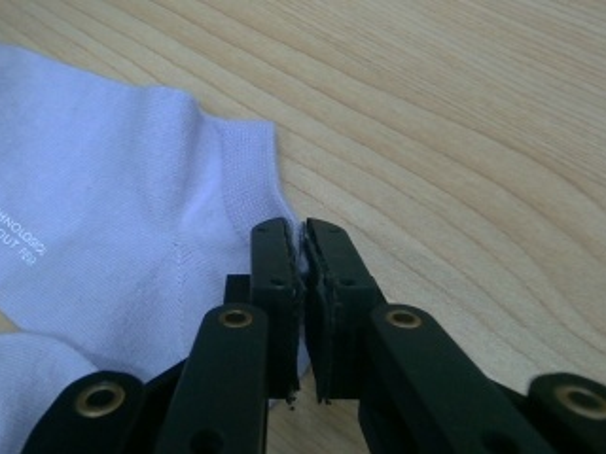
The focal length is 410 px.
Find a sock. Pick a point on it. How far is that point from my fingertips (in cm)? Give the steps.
Where the fingertips would meet: at (293, 250), depth ~ 11.2 cm
Sock: at (78, 193), depth ~ 13.0 cm
Forward = object depth - fingertip depth = 13.0 - 11.2 = 1.8 cm
Right of the fingertips ~ -6.7 cm
Down from the fingertips ~ -1.7 cm
Total distance = sqrt(forward**2 + right**2 + down**2) = sqrt(1.8**2 + (-6.7)**2 + (-1.7)**2) = 7.1 cm
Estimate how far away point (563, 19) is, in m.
0.14
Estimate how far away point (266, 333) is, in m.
0.07
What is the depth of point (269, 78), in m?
0.14
